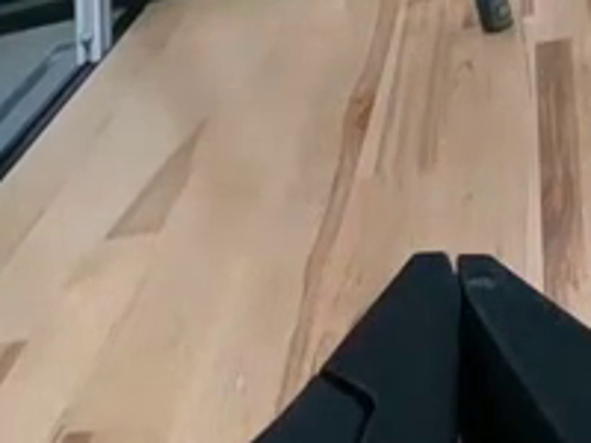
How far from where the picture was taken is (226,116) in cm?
53.6

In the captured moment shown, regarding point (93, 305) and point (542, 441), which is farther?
point (93, 305)

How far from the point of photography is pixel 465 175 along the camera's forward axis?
0.405 m

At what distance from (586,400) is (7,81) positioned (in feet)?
2.404

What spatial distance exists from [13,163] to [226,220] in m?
0.218

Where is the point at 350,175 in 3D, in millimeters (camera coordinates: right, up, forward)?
(25, 21, 435)

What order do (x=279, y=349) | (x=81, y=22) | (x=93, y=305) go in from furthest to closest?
(x=81, y=22) > (x=93, y=305) > (x=279, y=349)

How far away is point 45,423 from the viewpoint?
358 millimetres

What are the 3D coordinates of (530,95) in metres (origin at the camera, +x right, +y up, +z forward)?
(0.112, 0.060, 0.445)

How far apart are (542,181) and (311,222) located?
0.098m

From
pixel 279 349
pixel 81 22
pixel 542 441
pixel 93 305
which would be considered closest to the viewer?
pixel 542 441

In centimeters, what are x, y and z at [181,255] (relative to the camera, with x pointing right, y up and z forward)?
(-4.8, -1.4, 42.2)

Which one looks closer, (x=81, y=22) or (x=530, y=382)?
(x=530, y=382)

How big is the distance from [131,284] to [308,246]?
0.078m

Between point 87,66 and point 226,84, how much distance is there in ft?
0.567

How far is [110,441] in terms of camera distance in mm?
340

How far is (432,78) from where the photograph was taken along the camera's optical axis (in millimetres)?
491

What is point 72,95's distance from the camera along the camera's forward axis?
2.134 ft

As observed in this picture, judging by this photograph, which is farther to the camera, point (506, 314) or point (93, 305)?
point (93, 305)

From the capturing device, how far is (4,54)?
834 mm

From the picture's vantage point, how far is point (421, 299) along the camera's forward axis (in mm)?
92

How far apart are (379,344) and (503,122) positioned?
36.7 centimetres

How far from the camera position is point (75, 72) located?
703mm
